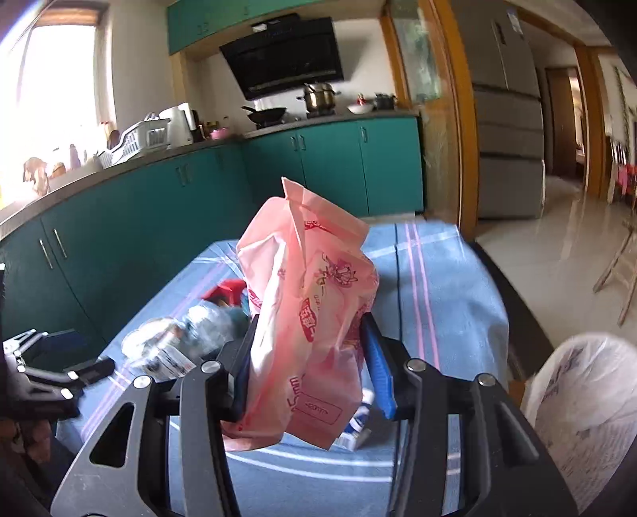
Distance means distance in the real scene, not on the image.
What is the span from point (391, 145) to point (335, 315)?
166.3 cm

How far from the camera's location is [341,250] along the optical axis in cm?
11.9

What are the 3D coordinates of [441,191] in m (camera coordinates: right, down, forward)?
(0.748, -0.397, 1.277)

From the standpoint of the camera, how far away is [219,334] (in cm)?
23.1

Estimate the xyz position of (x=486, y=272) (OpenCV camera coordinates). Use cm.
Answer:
(22.3, 1.8, 26.3)

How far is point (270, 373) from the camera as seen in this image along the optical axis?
81 millimetres

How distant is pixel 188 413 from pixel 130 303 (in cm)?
89.0

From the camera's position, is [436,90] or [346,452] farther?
[436,90]

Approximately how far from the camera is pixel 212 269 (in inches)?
17.52

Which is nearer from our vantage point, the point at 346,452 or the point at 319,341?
the point at 319,341

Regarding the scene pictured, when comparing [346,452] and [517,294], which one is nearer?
[346,452]

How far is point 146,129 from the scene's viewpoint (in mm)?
789

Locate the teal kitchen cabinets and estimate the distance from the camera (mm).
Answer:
[331,167], 1621 mm

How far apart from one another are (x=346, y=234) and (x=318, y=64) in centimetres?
209.7

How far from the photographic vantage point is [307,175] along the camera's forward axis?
1670 mm

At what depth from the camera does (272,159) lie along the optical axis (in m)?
1.634

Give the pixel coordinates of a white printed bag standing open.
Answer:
[585,402]

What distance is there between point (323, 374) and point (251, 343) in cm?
3.3

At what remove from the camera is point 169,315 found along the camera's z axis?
0.330 metres
